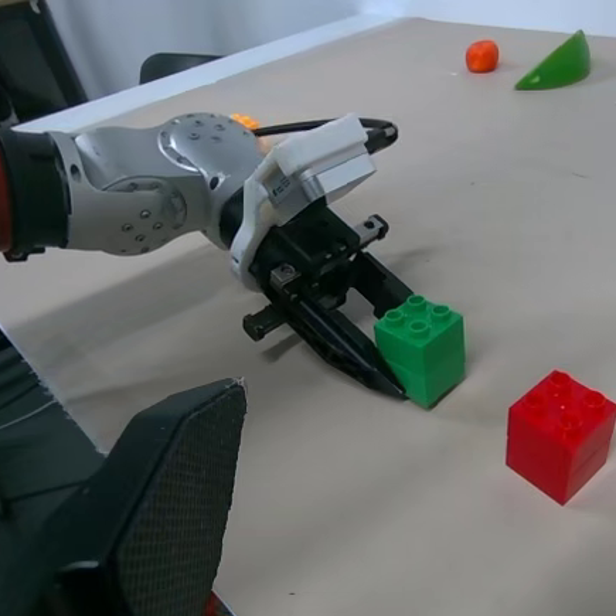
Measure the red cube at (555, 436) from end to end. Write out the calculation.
Actual span ≈ 4.6 cm
Edge pixels: (526, 478), (590, 389)
Apparent span = √((590 − 526)² + (478 − 389)²) = 110 px
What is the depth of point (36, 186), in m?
0.257
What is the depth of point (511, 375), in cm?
27.9
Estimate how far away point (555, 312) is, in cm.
31.3
